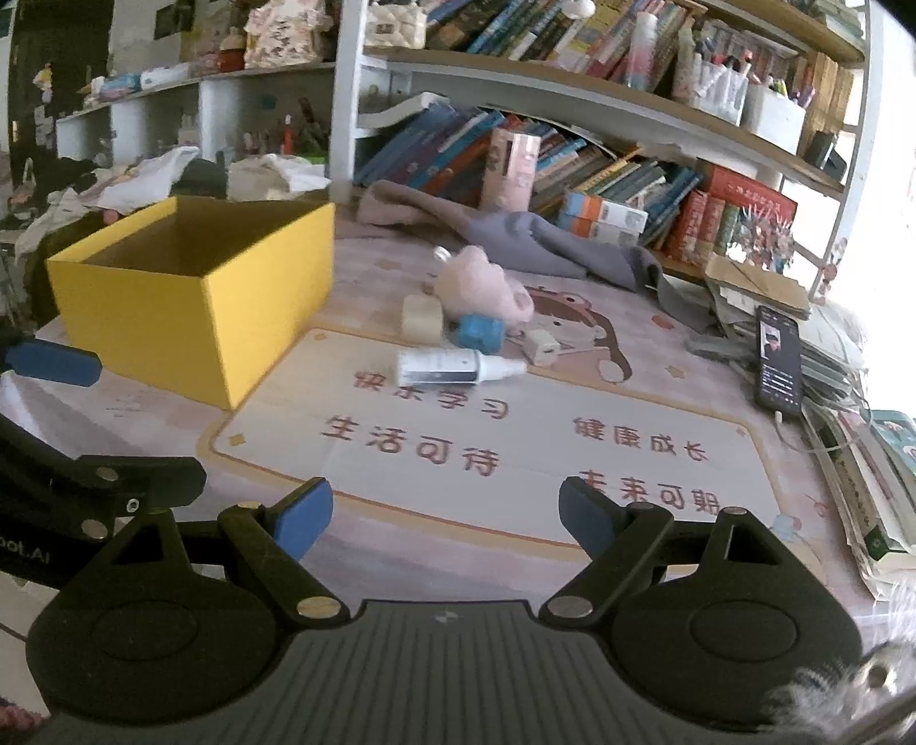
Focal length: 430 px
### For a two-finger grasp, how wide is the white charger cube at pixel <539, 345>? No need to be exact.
39mm

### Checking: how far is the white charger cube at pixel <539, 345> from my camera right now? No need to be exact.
418mm

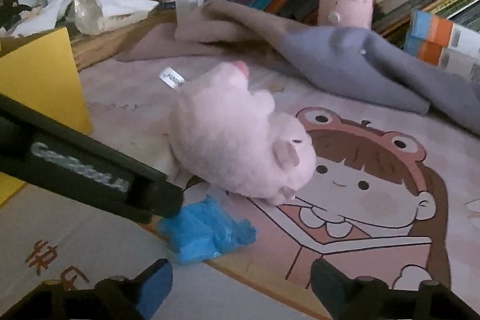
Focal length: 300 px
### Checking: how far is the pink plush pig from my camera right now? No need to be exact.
184mm

